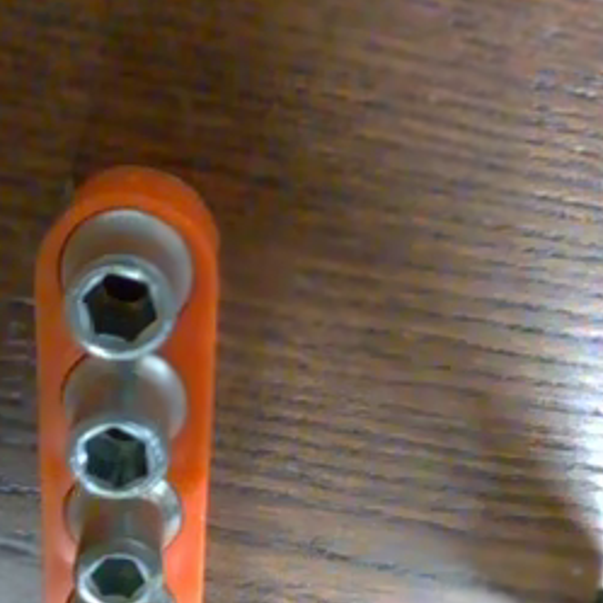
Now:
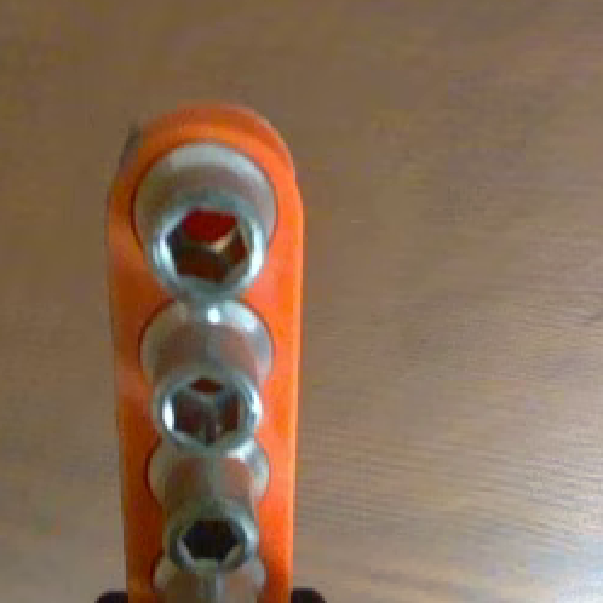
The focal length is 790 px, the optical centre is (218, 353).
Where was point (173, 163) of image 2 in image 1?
moved
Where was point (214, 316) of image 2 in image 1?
moved
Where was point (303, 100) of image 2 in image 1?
out of view
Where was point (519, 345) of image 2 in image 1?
out of view
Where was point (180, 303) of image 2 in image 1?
moved
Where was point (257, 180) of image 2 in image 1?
moved
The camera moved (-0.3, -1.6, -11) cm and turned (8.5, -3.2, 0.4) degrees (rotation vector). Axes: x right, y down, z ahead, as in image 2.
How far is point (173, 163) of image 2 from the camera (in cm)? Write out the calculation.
Same point in image 1: it moved, so can't triangulate
Estimated depth ≈ 6.2 cm
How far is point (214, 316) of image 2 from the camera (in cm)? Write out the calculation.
Same point in image 1: it moved, so can't triangulate
Estimated depth ≈ 6.6 cm
